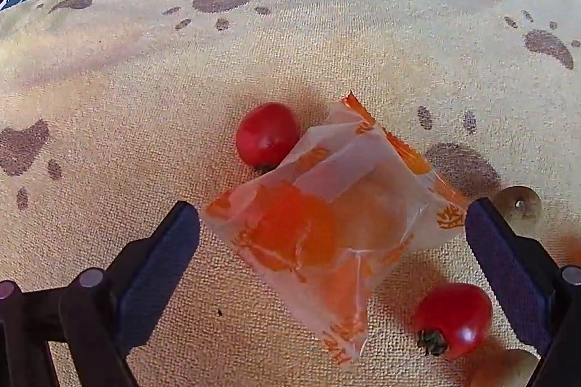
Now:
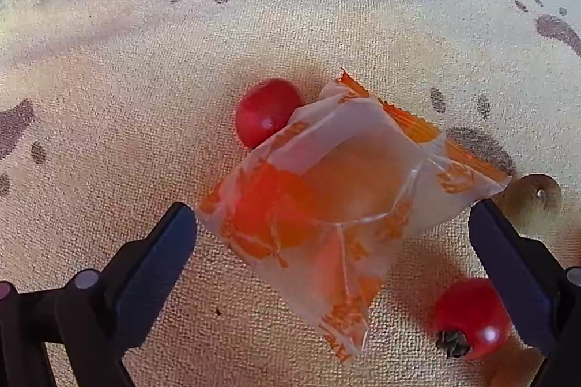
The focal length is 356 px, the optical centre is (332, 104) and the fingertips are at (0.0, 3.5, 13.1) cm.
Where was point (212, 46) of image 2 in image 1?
[215, 71]
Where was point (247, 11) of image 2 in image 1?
[246, 37]
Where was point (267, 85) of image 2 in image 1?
[265, 108]
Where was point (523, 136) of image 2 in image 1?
[508, 149]
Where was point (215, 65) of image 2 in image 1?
[217, 89]
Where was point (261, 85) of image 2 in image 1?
[260, 108]
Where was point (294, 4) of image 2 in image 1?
[290, 30]
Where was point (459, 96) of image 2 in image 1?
[445, 113]
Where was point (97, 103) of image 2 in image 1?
[108, 124]
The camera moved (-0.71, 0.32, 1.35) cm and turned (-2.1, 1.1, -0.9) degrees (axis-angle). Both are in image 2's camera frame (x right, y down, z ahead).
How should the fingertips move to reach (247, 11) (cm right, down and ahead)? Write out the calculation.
Match in image 1: (246, 37)
Lens distortion: too large to triangulate
Estimated depth ≈ 18.1 cm
Right of the camera ≈ -4.5 cm
Down from the camera ≈ -4.9 cm
From the fingertips = (right, down, depth) - fingertips = (-4.5, -4.9, 18.1) - (0.0, 3.5, 13.1) = (-4.5, -8.4, 5.0) cm
Between the fingers? no
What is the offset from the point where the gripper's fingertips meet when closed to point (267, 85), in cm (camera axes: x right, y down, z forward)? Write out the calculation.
Match in image 1: (265, 108)
Lens distortion: too large to triangulate
Estimated depth ≈ 13.7 cm
Right of the camera = (x - centre x) × depth / focal length = (267 - 332) × 13.7 / 356 = -2.5 cm
Down from the camera = (y - centre y) × depth / focal length = (85 - 104) × 13.7 / 356 = -0.7 cm
From the fingertips = (right, down, depth) - fingertips = (-2.5, -0.7, 13.7) - (0.0, 3.5, 13.1) = (-2.5, -4.2, 0.6) cm
Between the fingers? no
